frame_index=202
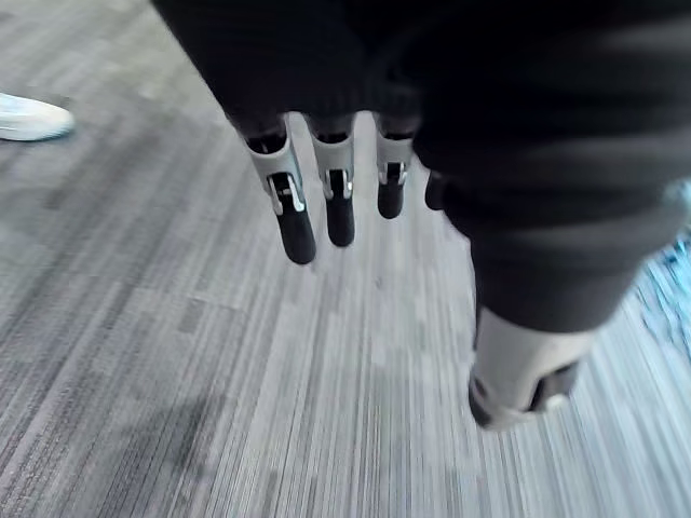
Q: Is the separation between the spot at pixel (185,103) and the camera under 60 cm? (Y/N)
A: N
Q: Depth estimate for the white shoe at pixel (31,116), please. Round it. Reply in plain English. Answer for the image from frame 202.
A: 69 cm.
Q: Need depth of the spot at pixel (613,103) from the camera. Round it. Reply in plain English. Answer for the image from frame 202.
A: About 6 cm.
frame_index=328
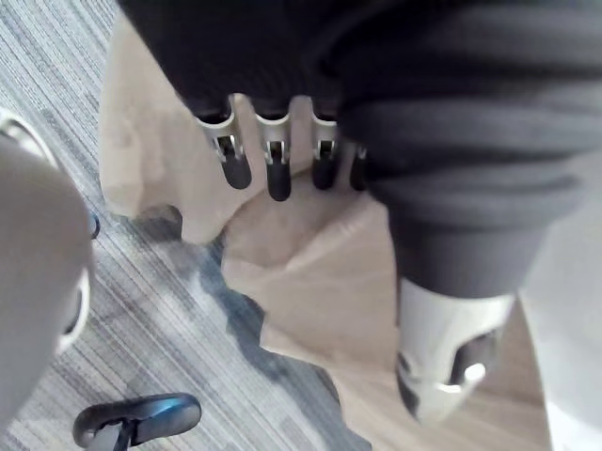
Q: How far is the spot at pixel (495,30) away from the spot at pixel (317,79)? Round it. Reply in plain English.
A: roughly 3 cm
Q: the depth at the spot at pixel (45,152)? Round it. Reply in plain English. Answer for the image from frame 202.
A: About 67 cm.
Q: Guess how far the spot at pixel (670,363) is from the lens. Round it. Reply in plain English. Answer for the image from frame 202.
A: I'd say 117 cm.
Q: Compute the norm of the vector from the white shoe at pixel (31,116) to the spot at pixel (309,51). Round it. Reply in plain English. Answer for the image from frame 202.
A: Best guess: 98 cm.
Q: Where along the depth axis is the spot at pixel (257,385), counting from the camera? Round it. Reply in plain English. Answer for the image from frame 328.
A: About 63 cm.
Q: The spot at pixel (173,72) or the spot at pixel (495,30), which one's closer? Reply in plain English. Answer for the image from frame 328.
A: The spot at pixel (495,30), I think.
